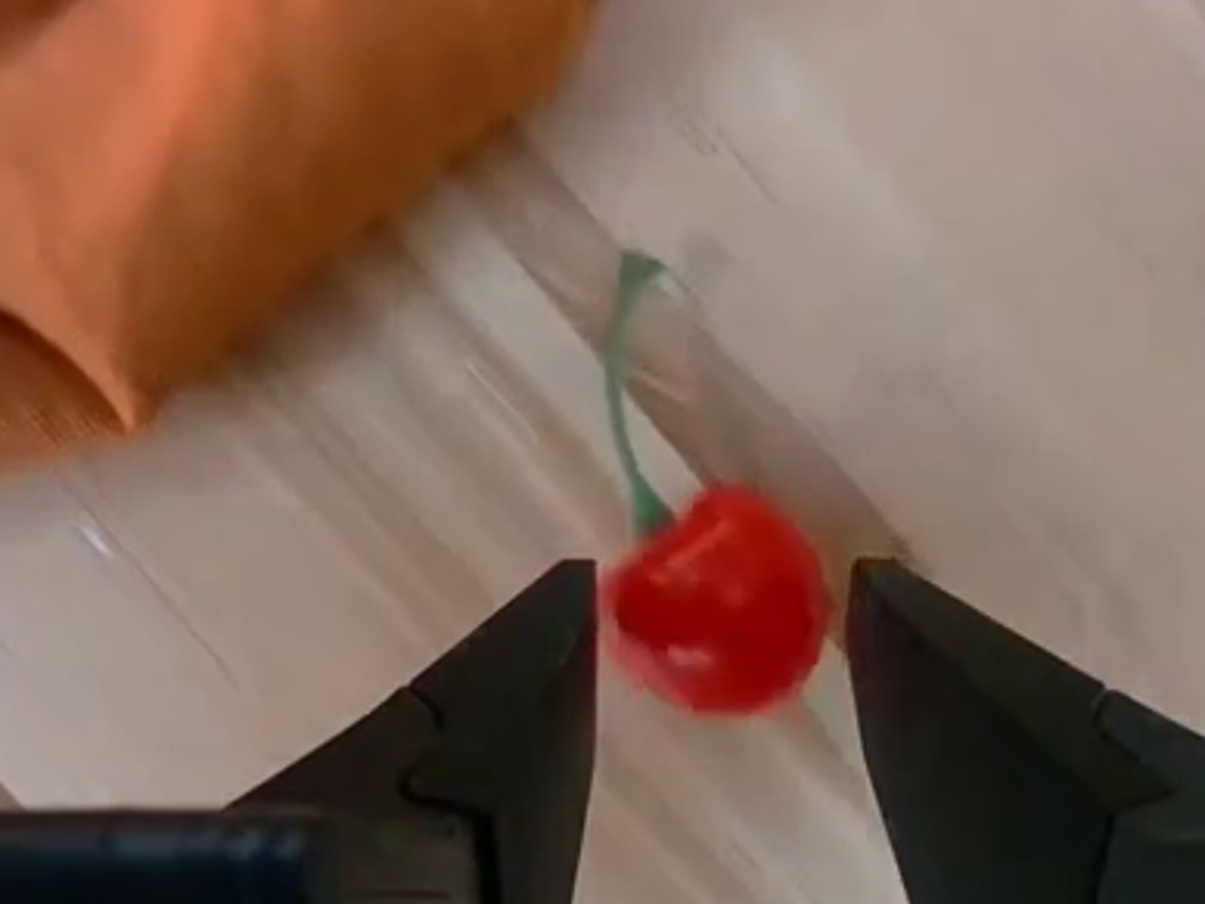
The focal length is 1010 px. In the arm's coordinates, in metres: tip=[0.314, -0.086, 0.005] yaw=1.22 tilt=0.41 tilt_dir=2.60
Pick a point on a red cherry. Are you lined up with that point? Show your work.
Red cherry: at (715, 601)
Where the gripper would land: (740, 611)
Error right in the image: about -0.004 m
Error up in the image: about 0.001 m
Image right, in the arm's axes = (cos(yaw), sin(yaw)) = (cos(1.22), sin(1.22)) = (0.344, 0.939)
Image up, in the arm's axes = (-sin(yaw), cos(yaw)) = (-0.939, 0.344)
Move = error right * image right + error up * image up = -0.004 * (0.344, 0.939) + 0.001 * (-0.939, 0.344) = (-0.002, -0.003) m
Goal = tip + move = (0.314, -0.086) + (-0.002, -0.003) = (0.312, -0.089) m
Length of the move = sqrt((-0.002)^2 + (-0.003)^2) = 0.004 m
Lined up (within 0.02 m)? 0.004 < 0.02, so yes
